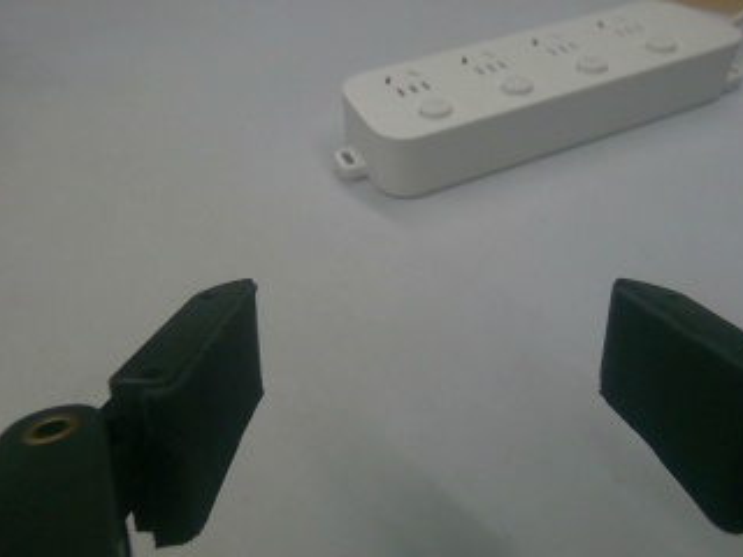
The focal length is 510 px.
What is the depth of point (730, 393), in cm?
6.8
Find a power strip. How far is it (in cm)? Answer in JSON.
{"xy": [467, 110], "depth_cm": 21.9}
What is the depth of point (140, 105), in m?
0.310
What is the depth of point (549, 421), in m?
0.153
